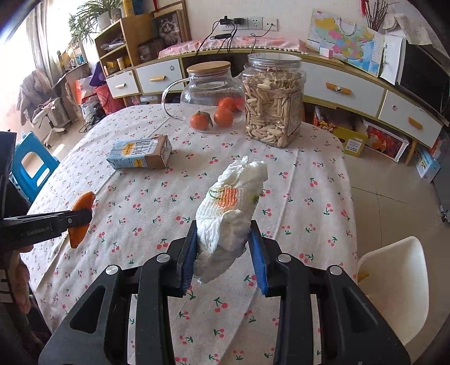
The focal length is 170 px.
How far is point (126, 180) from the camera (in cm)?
27.7
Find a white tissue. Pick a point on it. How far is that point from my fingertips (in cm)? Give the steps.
Where the fingertips would meet: at (226, 230), depth ≈ 12.9 cm
White tissue: at (224, 214), depth ≈ 10.9 cm
Ahead = object depth − fingertip depth = 10.9 − 12.9 = -2.0 cm
Right of the fingertips ≈ -0.2 cm
Down from the fingertips ≈ -1.6 cm
Distance = √(ahead² + right² + down²) = √((-2.0)² + (-0.2)² + (-1.6)²) = 2.6 cm
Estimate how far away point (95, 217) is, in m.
0.228
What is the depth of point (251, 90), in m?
0.243
